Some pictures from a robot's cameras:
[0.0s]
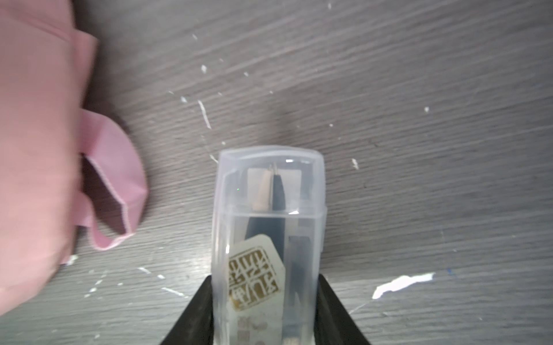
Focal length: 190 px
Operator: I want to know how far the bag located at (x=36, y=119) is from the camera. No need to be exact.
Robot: Approx. 9 cm.
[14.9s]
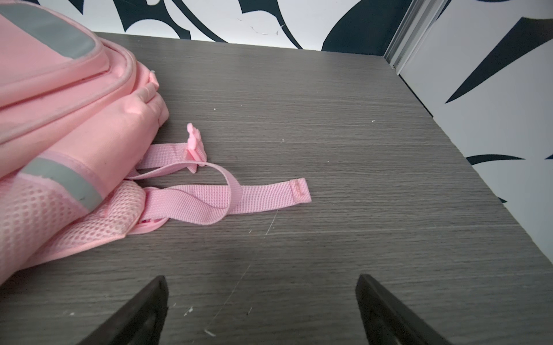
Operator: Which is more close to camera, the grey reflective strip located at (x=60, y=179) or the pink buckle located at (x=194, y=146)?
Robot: The grey reflective strip.
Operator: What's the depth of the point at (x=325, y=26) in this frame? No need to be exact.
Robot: Approx. 37 cm.
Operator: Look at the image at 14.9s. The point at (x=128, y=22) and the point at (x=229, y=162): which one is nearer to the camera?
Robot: The point at (x=229, y=162).
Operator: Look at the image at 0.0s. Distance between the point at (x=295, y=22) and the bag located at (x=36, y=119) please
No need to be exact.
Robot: Approx. 13 cm.
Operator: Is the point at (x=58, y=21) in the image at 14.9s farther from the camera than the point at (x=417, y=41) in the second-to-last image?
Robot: Yes.
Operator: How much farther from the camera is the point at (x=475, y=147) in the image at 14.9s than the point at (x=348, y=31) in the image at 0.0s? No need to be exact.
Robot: 17 cm.
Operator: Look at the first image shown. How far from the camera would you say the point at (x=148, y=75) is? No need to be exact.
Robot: Approx. 12 cm.
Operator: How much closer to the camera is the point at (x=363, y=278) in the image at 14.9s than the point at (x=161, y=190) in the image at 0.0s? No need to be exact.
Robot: 3 cm.
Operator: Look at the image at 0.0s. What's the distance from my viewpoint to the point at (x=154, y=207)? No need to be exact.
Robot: Approx. 13 cm.
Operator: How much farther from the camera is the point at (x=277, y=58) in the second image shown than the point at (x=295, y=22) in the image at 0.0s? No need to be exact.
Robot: 23 cm.
